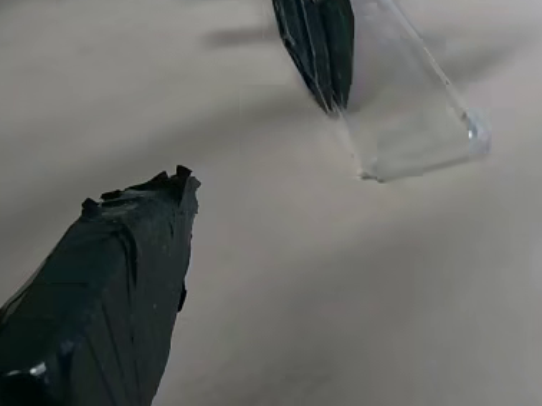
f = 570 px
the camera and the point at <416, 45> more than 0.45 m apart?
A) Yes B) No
B
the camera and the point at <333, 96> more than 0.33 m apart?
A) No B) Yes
A
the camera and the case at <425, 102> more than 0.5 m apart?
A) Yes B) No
B
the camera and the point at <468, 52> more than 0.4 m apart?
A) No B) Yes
A
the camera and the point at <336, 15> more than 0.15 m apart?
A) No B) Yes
B
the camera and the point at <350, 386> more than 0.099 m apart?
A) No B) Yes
B
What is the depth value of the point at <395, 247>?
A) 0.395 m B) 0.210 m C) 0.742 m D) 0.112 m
B
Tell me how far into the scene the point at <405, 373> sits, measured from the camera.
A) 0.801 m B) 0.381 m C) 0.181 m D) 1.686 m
C
